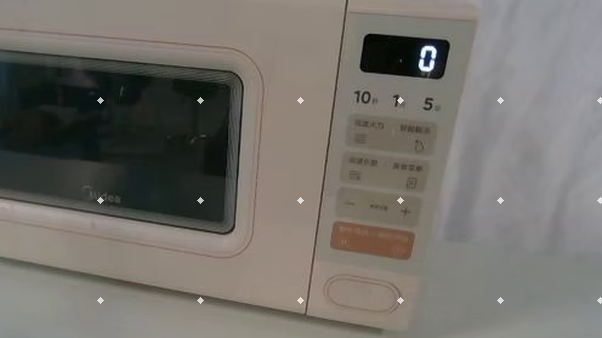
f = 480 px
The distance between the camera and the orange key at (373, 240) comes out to 35 cm.
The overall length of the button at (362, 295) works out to 6 cm.
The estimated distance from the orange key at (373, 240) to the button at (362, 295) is 5 cm.
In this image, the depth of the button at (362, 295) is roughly 36 cm.
